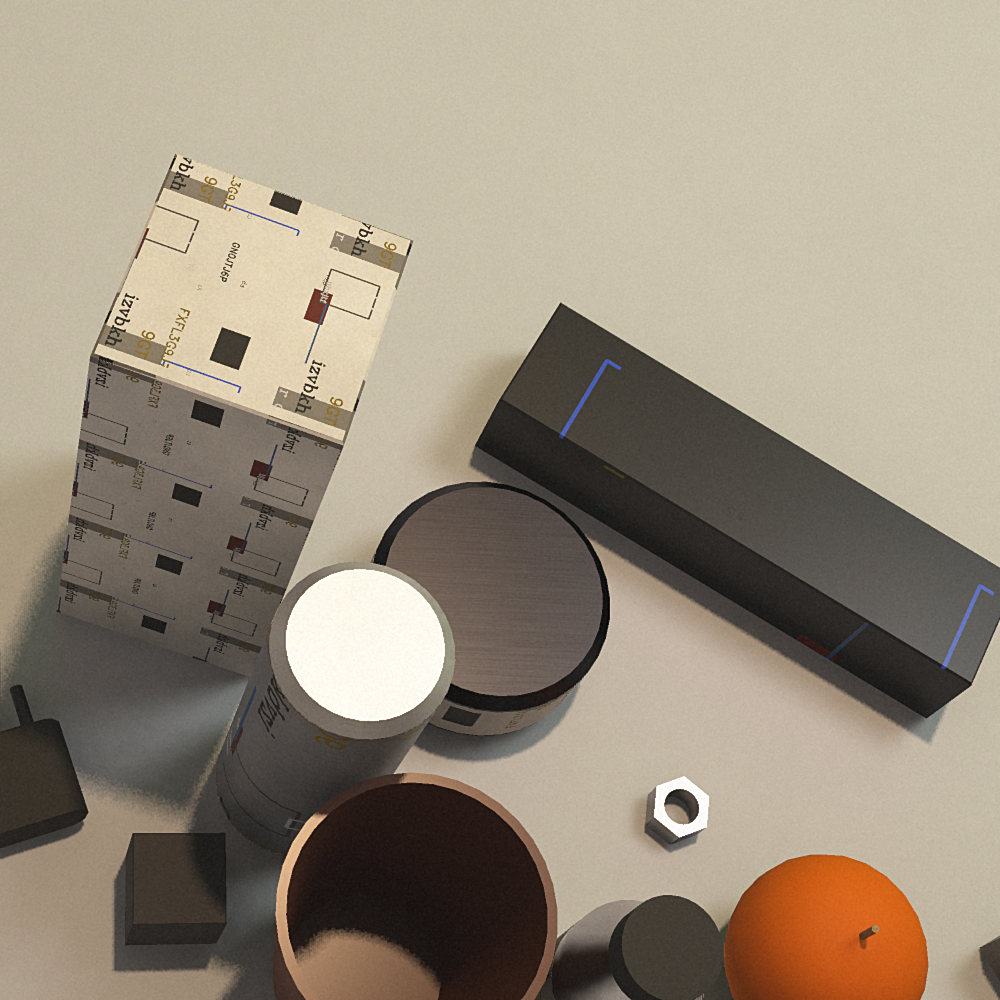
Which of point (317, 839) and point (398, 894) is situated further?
point (398, 894)

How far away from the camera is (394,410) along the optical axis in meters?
0.744

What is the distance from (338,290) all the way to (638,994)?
0.696 feet

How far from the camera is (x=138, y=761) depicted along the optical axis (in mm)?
666

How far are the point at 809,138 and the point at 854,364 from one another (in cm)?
10.8

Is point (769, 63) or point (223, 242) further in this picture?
point (769, 63)

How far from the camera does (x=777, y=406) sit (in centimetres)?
78.7

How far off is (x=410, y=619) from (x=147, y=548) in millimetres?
99

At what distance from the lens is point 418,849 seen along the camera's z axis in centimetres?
62.8

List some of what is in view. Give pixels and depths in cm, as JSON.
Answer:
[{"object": "nut", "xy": [692, 802], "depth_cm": 70.2}, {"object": "can", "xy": [332, 697], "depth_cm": 54.9}]

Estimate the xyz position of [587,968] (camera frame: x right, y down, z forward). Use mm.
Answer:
(25, 135, 578)

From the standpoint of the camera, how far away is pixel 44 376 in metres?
0.715

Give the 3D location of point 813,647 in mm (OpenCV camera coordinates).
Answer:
(116, 55, 743)

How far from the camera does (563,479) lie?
73.4 centimetres

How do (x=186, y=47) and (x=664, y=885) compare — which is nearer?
(x=664, y=885)

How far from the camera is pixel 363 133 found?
0.793 metres

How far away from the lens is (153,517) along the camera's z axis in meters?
0.595

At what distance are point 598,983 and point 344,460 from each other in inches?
9.26
